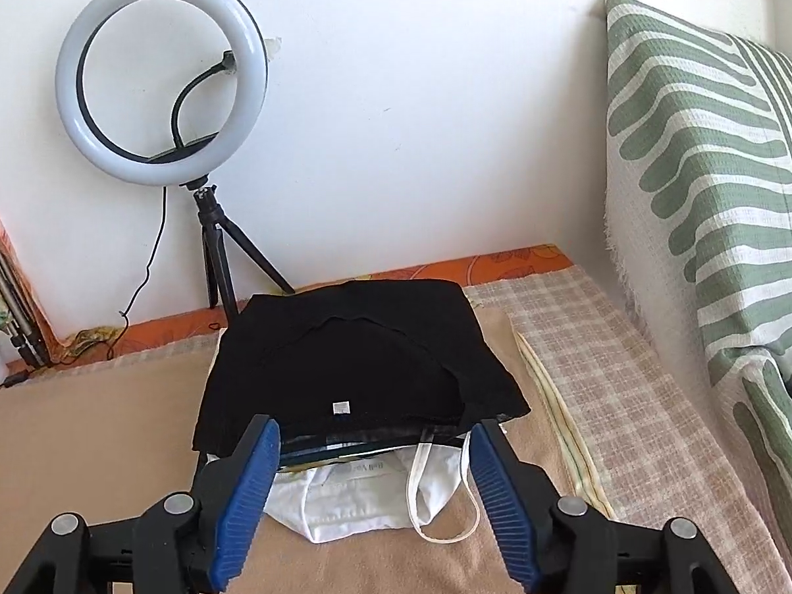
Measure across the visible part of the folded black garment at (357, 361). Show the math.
Physical size ≈ 25.7 cm
Opposite edges: (208, 377), (489, 347)
Size in pixels = √((489 − 208)² + (377 − 347)²) = 283 px
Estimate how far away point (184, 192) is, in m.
0.472
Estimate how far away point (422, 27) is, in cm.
38.3
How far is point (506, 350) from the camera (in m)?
0.416
